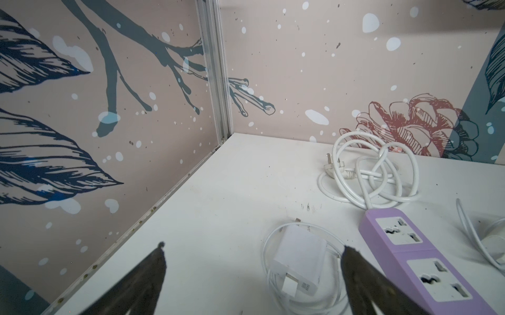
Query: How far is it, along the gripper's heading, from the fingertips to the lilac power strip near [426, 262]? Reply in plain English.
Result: Roughly 5 cm ahead of the tips.
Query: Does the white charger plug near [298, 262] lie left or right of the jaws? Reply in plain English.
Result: Looks like right.
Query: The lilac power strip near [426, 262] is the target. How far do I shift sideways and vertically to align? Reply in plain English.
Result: 18 cm right and 9 cm down should do it.
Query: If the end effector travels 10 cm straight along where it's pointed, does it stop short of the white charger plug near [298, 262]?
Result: No.
